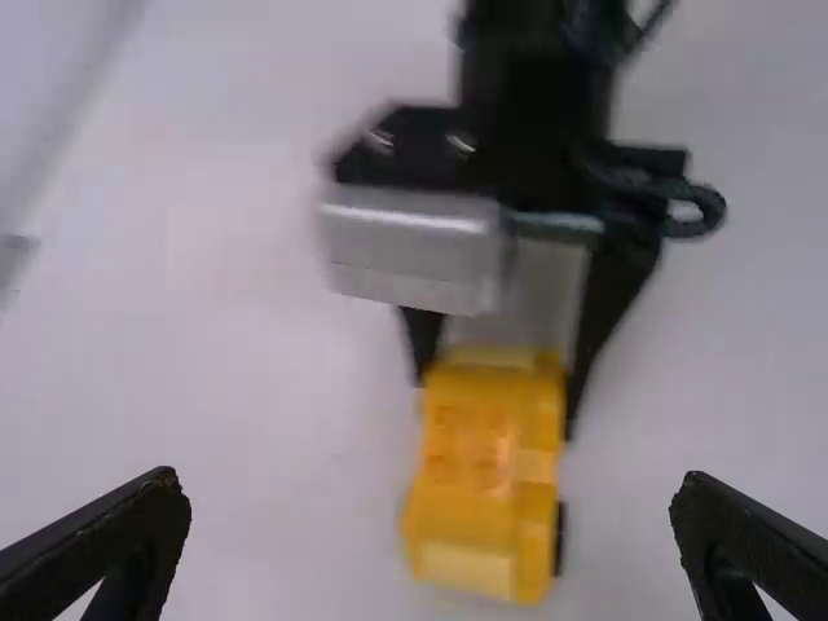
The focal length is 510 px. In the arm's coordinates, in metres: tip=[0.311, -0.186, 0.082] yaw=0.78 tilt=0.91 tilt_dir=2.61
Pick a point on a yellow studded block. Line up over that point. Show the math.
Yellow studded block: pixel (481, 505)
Spot straight below the gripper: (499, 513)
Error right in the picture ~ -0.005 m
Error up in the picture ~ 0.002 m
Picture right, in the arm's axes = (cos(yaw), sin(yaw)) = (cos(0.78), sin(0.78)) = (0.711, 0.703)
Picture up, in the arm's axes = (-sin(yaw), cos(yaw)) = (-0.703, 0.711)
Move = error right * picture right + error up * picture up = -0.005 * (0.711, 0.703) + 0.002 * (-0.703, 0.711) = (-0.005, -0.002) m
Goal = tip + move = (0.311, -0.186) + (-0.005, -0.002) = (0.306, -0.188) m
Length of the move = sqrt((-0.005)**2 + (-0.002)**2) = 0.005 m
Lined up to begin with (within 0.02 m)? 0.005 < 0.02, so yes
